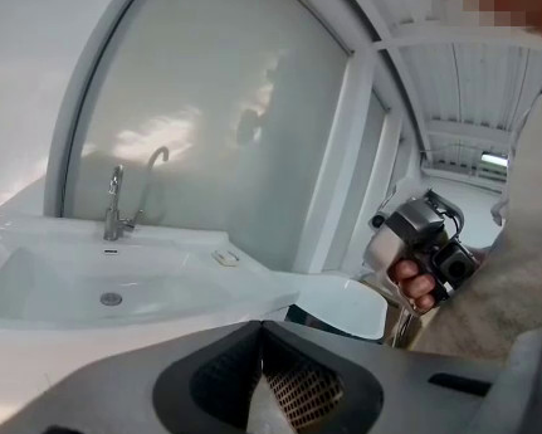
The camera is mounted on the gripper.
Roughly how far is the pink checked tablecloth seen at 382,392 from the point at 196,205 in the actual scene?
not in this picture
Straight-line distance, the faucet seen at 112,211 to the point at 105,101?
approx. 479 millimeters
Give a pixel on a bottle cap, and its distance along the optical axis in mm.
not in frame
